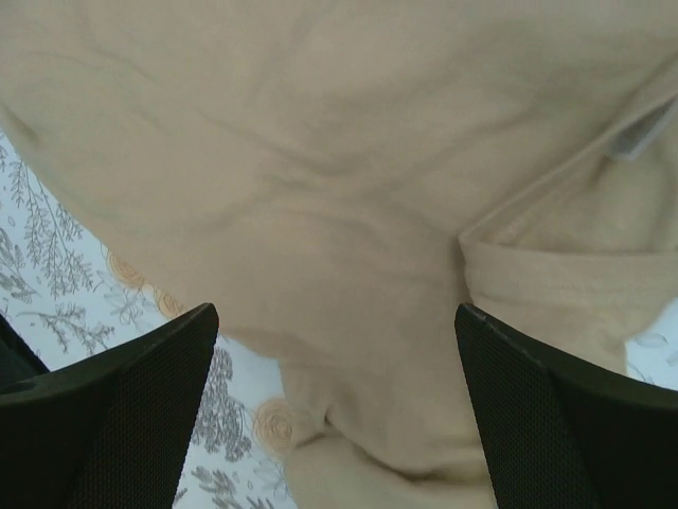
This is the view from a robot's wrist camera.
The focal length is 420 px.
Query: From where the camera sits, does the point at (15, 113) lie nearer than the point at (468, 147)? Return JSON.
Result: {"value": false}
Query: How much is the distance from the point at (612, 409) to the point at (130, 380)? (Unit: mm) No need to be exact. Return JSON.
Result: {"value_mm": 90}
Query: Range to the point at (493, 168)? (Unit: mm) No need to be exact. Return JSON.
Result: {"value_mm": 208}
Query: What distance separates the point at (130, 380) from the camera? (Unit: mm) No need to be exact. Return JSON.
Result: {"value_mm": 88}
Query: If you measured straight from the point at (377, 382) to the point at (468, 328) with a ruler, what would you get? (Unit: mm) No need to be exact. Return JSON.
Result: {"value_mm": 112}
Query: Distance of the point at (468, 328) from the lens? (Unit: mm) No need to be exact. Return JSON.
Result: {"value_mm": 134}
